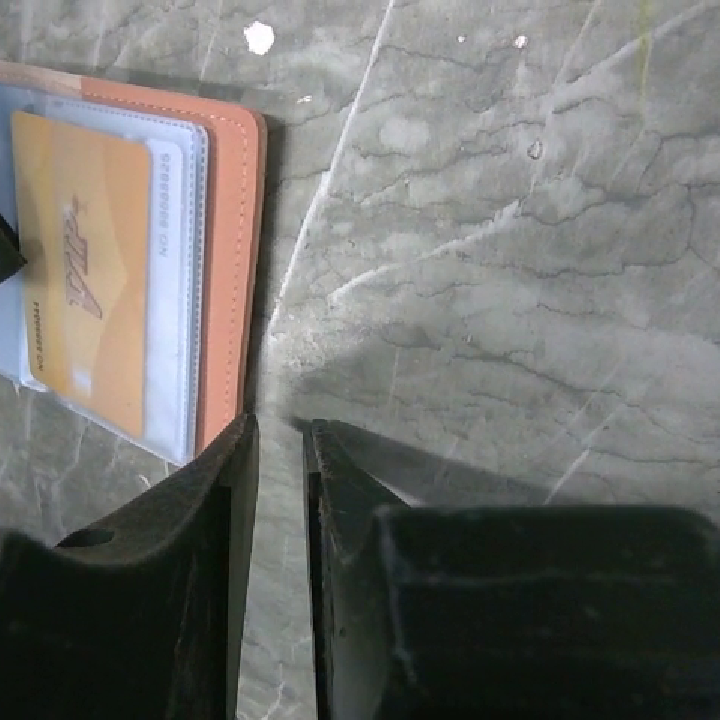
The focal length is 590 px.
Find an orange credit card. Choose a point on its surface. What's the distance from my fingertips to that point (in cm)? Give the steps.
Where the fingertips would meet: at (291, 422), depth ≈ 14.9 cm
Orange credit card: at (80, 179), depth ≈ 15.5 cm
Ahead = object depth − fingertip depth = 15.5 − 14.9 = 0.6 cm
Right of the fingertips ≈ -5.6 cm
Down from the fingertips ≈ -6.4 cm
Total distance = √(ahead² + right² + down²) = √(0.6² + (-5.6)² + (-6.4)²) = 8.5 cm
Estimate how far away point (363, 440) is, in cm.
14.5
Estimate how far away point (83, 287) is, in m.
0.17
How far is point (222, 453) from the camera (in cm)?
11.5
